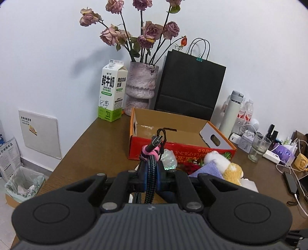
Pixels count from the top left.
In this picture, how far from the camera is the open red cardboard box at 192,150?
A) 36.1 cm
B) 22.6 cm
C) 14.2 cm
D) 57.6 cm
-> A
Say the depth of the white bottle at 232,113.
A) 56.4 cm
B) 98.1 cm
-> A
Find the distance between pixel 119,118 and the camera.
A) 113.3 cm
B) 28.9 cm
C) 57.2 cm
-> C
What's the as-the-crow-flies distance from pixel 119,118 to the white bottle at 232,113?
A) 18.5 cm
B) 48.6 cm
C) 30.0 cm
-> B
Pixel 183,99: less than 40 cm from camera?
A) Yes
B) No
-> B
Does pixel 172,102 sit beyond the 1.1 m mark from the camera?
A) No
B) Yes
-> A
